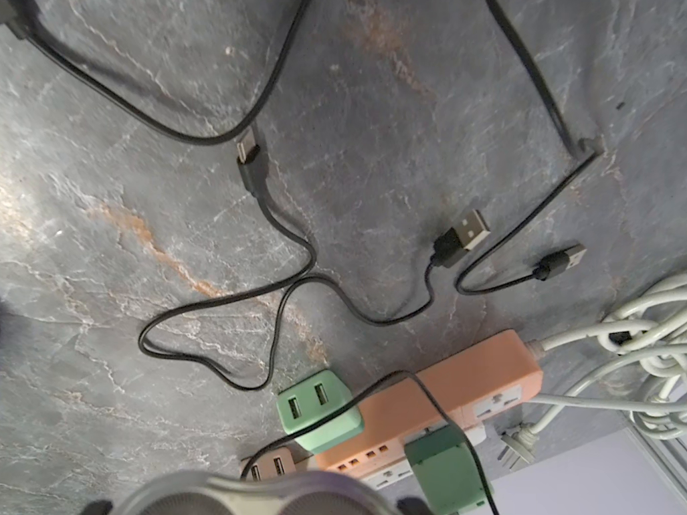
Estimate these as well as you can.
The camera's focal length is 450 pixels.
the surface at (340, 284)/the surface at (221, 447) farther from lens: The surface at (221, 447).
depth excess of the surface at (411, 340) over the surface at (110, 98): 182 mm.
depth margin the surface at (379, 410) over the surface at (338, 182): 149 mm.
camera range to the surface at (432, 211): 215 mm.
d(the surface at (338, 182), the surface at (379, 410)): 198 mm.
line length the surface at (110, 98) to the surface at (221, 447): 252 mm.
